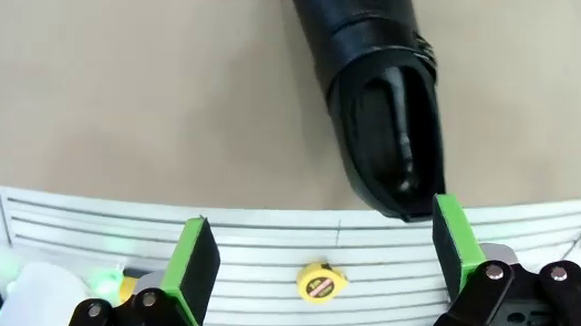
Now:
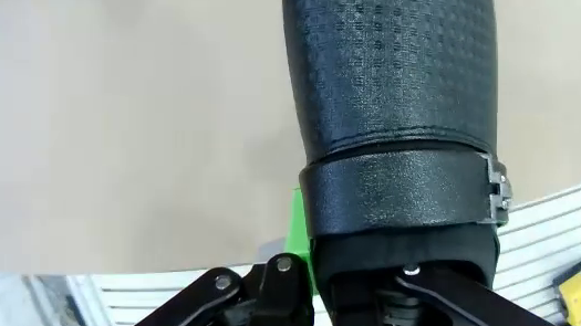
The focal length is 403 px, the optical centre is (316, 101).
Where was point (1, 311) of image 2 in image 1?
out of view
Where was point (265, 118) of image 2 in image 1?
[223, 64]
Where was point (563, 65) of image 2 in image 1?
[516, 93]
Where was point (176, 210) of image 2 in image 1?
[108, 136]
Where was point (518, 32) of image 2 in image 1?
[486, 51]
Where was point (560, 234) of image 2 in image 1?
hidden
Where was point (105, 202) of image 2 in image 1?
[36, 112]
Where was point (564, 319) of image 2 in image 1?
hidden
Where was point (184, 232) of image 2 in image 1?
[111, 160]
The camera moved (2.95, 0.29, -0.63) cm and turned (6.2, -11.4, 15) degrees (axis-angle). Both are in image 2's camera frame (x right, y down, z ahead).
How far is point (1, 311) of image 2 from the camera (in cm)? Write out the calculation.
Same point in image 1: out of view, so can't triangulate
Estimated depth ≈ 85.0 cm
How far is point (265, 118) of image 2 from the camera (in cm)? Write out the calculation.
Same point in image 1: (223, 64)
Lens distortion: small
With the camera's turn undone = (223, 64) rotated by (-6.2, 11.4, -15) degrees = (303, 122)
Parallax in x = 303 − 265 = 38 px
Pixels from centre = 303 − 316 = -13 px
Depth = (focal length × move right − pixels from centre × move ahead) / parallax = (403 × 2.95 − (-13) × (-0.63)) / 38 = (1188.85 − 8.19) / 38 = 1180.66 / 38 = 31.1 cm
